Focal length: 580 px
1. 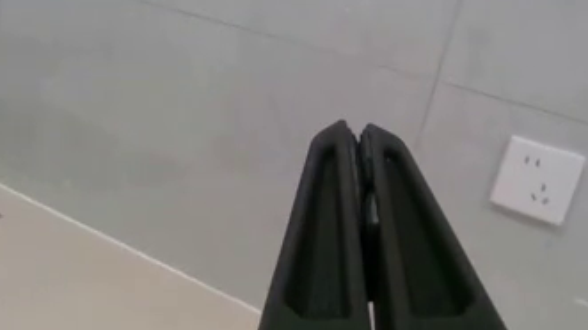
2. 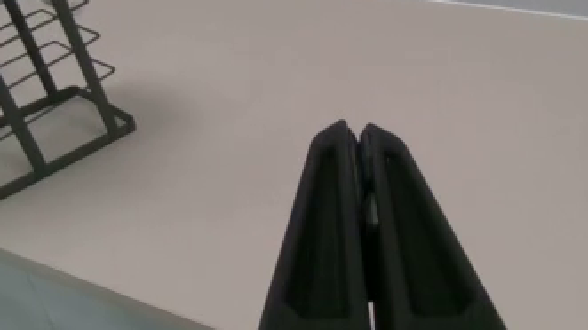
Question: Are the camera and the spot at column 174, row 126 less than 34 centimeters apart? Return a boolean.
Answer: False

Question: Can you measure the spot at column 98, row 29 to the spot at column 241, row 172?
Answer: Approx. 31.1 centimeters.

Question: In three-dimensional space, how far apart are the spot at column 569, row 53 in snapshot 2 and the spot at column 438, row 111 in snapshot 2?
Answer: Approx. 16.0 centimeters.

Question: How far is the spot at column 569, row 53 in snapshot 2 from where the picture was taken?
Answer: Approx. 54.2 centimeters.

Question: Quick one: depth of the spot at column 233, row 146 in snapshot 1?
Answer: Approx. 85.8 centimeters.

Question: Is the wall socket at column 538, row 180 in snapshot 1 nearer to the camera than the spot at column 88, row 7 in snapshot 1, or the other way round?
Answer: The wall socket at column 538, row 180 in snapshot 1.

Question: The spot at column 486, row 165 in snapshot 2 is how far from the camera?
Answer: Approx. 43.9 centimeters.

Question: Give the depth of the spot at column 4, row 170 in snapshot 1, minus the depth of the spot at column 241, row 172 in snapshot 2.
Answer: 50.2 centimeters.

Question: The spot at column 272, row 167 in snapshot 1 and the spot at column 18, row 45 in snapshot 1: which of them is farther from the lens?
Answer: The spot at column 18, row 45 in snapshot 1.

